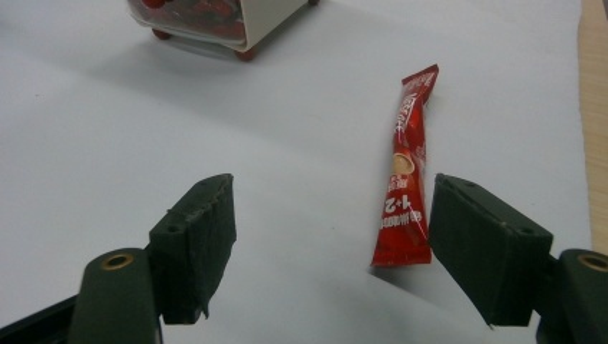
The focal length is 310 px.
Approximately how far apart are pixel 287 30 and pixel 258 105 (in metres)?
0.11

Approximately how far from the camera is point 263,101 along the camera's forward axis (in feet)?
0.73

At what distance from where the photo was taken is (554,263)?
2.57 inches

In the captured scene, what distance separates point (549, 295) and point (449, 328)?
7.4 centimetres

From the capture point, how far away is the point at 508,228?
0.220 ft

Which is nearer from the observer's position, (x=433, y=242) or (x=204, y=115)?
(x=433, y=242)

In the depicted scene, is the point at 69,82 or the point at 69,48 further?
the point at 69,48

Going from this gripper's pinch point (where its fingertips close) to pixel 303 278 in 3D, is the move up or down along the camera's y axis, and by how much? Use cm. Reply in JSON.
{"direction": "down", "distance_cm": 4.2}

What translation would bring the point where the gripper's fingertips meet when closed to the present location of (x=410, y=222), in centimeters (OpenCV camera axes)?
(3.8, 1.6, 2.4)

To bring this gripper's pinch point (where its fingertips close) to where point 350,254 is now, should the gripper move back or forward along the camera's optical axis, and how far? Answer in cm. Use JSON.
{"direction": "forward", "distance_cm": 3.6}

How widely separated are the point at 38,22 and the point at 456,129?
41.7cm

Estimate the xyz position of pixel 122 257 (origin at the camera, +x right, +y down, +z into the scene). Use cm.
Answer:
(-3.8, 1.8, 6.5)

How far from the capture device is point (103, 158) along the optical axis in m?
0.19

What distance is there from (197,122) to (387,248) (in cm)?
14.8

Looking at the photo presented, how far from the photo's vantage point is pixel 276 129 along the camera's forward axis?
0.20 m

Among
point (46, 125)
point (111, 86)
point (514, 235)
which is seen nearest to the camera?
point (514, 235)

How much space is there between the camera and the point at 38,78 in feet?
0.83

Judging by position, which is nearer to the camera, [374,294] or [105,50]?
[374,294]

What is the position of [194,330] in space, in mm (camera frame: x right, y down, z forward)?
(-45, 66, 129)

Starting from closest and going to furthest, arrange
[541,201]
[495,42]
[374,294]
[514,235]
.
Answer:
[514,235] < [374,294] < [541,201] < [495,42]

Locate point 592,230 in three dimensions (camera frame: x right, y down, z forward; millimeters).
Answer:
(142, 29, 152)

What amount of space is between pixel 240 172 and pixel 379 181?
0.262 feet

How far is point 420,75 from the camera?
0.22 meters

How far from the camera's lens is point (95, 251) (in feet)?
0.50

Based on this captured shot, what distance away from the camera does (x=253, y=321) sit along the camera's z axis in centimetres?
13.0

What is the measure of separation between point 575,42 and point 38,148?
422mm

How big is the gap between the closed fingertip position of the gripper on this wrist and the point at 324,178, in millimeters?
65
